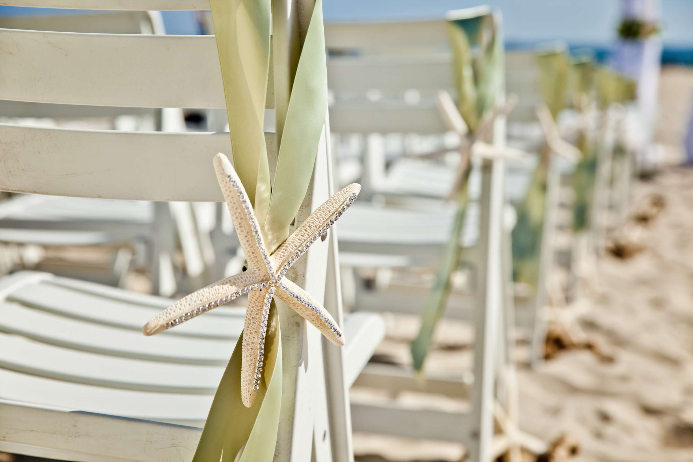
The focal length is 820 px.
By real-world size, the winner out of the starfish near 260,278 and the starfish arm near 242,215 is the starfish.
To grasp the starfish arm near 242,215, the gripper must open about 1.6 cm.
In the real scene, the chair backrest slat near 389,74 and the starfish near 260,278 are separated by 53.4 cm, point to point.
